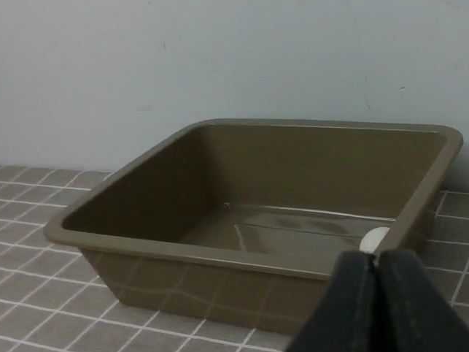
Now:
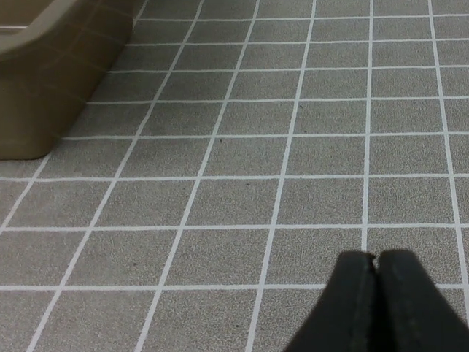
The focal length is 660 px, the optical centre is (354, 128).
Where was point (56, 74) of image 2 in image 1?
hidden
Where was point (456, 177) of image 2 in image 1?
out of view
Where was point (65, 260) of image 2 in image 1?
out of view
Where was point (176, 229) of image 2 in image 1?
out of view
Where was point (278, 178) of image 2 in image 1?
out of view
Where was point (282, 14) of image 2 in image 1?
out of view
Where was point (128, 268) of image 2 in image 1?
out of view
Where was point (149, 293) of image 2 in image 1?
out of view
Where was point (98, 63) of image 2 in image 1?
hidden
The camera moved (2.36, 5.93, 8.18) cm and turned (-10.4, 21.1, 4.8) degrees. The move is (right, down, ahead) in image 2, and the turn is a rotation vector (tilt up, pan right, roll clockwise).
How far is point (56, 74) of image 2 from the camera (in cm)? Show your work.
Match in image 1: hidden, so can't triangulate
Estimated depth ≈ 39.3 cm
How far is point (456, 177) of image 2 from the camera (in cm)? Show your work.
Match in image 1: out of view, so can't triangulate
Estimated depth ≈ 37.8 cm
